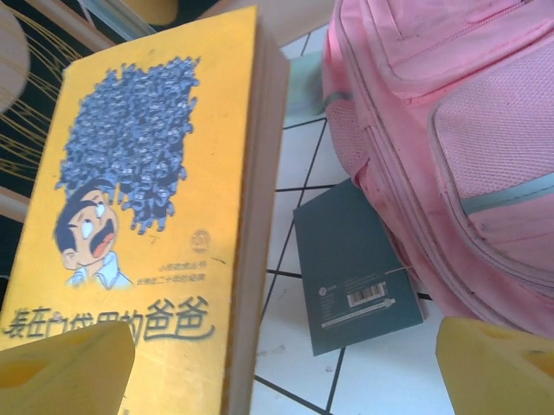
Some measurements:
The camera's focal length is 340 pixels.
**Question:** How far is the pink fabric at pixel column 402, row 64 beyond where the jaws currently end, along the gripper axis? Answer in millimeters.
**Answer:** Roughly 193 mm.

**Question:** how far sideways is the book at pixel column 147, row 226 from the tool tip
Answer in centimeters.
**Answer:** 5.9 cm left.

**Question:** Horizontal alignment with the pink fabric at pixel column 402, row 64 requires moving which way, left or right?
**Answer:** Right.

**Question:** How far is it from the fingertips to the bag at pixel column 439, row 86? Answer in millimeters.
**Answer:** Roughly 195 mm.

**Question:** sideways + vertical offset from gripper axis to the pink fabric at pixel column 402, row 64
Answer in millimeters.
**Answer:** 86 mm right / 58 mm up.

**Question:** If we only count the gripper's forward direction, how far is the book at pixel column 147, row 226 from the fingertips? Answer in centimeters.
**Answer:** Roughly 6.3 cm.

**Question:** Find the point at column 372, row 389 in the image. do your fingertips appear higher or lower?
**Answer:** Higher.

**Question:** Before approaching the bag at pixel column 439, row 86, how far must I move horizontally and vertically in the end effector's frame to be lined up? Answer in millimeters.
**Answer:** 101 mm right / 47 mm up.

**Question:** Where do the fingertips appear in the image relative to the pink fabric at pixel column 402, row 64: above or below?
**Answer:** Below.

